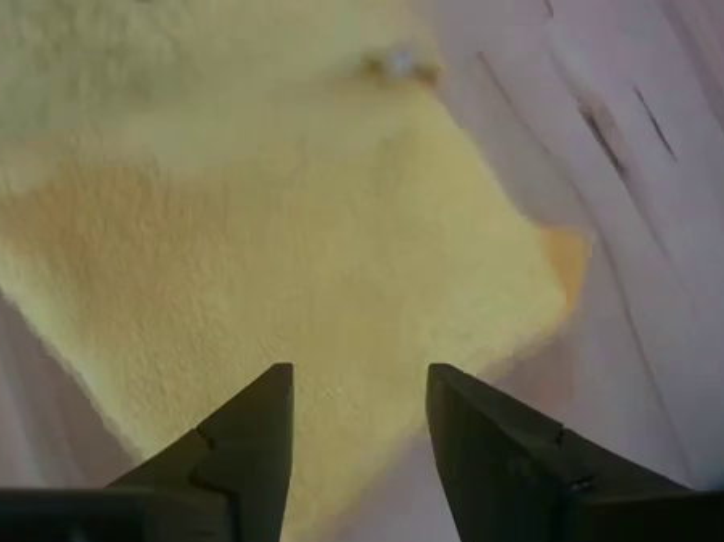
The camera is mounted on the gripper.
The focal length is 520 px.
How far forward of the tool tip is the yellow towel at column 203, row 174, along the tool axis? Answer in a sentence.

The remaining forward travel before the fingers are even with the yellow towel at column 203, row 174 is 74 millimetres.

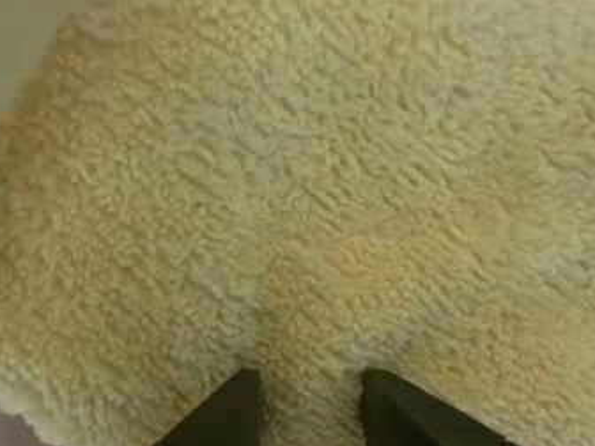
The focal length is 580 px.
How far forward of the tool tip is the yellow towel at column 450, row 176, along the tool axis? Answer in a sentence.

The remaining forward travel before the fingers are even with the yellow towel at column 450, row 176 is 9 millimetres.

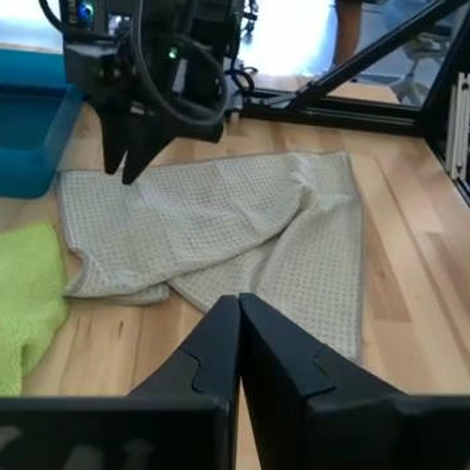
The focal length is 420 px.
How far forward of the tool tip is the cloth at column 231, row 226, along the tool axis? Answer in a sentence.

The remaining forward travel before the fingers are even with the cloth at column 231, row 226 is 347 millimetres.

